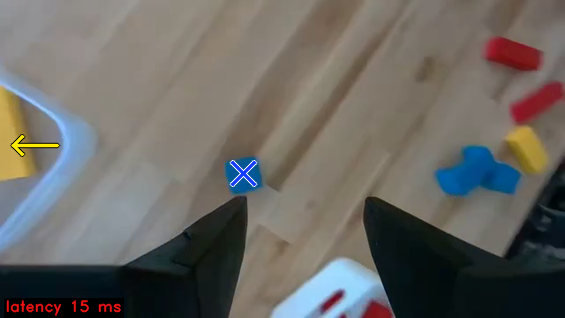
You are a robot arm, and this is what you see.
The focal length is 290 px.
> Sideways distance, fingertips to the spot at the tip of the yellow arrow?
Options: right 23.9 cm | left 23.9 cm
left 23.9 cm
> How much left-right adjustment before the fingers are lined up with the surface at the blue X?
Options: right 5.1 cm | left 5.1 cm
left 5.1 cm
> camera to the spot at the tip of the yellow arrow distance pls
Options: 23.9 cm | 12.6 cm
23.9 cm
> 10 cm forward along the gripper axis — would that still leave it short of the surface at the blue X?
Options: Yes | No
Yes
